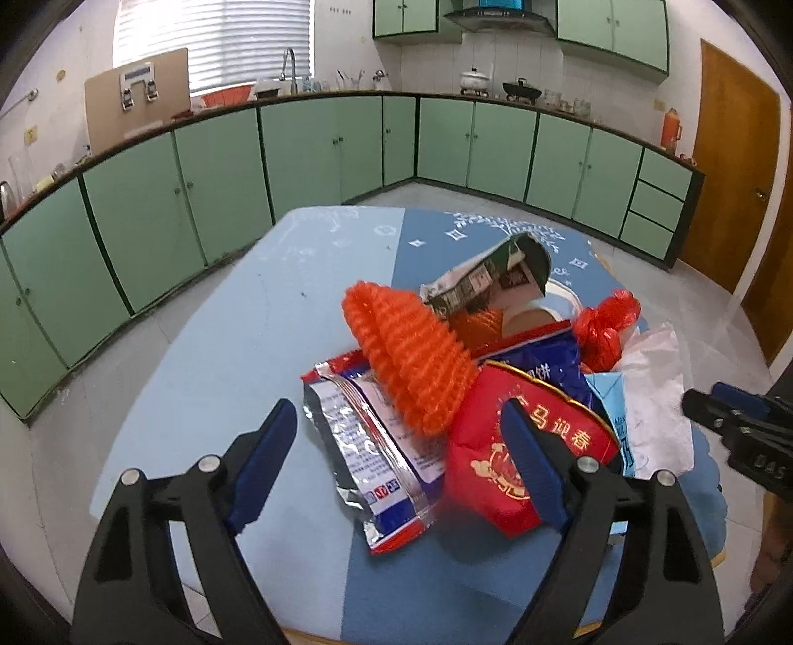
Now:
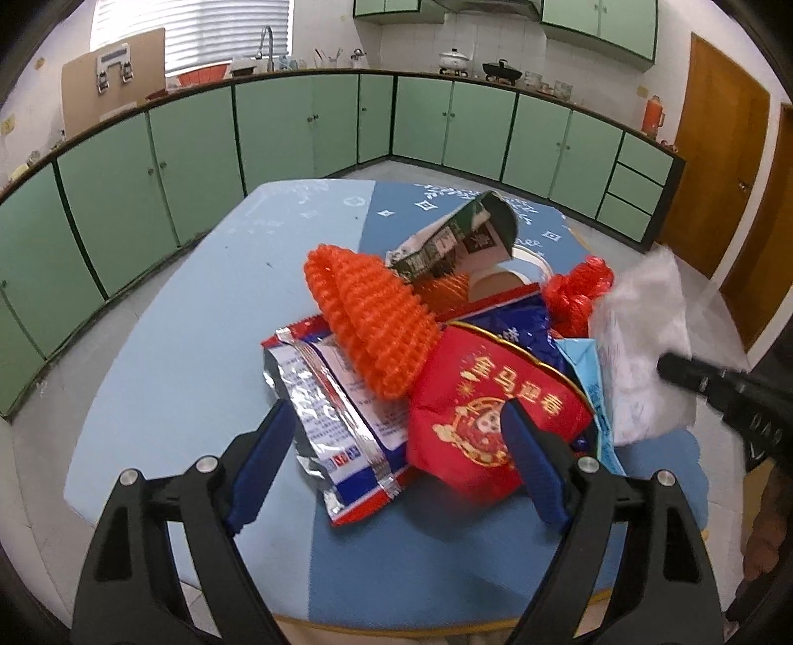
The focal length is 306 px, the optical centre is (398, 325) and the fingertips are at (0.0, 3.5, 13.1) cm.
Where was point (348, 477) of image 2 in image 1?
[387, 508]
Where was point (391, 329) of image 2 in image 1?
[431, 368]
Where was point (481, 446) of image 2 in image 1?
[514, 481]
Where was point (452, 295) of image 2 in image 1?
[486, 330]
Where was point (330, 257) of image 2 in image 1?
[370, 296]
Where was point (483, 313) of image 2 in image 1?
[517, 349]
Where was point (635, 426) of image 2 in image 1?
[657, 457]
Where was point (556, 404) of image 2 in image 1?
[585, 439]
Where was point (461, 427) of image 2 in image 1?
[497, 463]
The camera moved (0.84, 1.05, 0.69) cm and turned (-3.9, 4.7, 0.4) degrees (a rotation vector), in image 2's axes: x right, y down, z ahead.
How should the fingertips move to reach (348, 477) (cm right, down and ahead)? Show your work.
Same point in image 1: (387, 508)
Lens distortion: too large to triangulate
Depth by eye ≈ 13.6 cm
Right of the camera ≈ -2.5 cm
Down from the camera ≈ 7.5 cm
Offset = (right, down, depth) - fingertips = (-2.5, 7.5, 13.6) - (0.0, 3.5, 13.1) = (-2.5, 4.0, 0.5) cm
Would the fingertips close on that exact spot? no
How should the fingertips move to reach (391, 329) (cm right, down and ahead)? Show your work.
Same point in image 1: (431, 368)
Lens distortion: small
With the camera's turn undone = (431, 368) rotated by (3.9, -4.7, -0.4) degrees = (406, 347)
Shift in y = 347 - 329 = 18 px
Pixels from centre = 347 - 325 = 22 px
Depth = (focal length × move down - pixels from centre × move ahead) / shift = (306 × 1.05 - 22 × 0.69) / 18 = (321.3 - 15.18) / 18 = 306.12 / 18 = 17.0 cm
Right of the camera = (x - centre x) × depth / focal length = (391 - 398) × 17.0 / 306 = -0.4 cm
Down from the camera = (y - centre y) × depth / focal length = (329 - 325) × 17.0 / 306 = 0.2 cm
Offset = (right, down, depth) - fingertips = (-0.4, 0.2, 17.0) - (0.0, 3.5, 13.1) = (-0.4, -3.3, 3.9) cm
Would the fingertips close on that exact spot? no
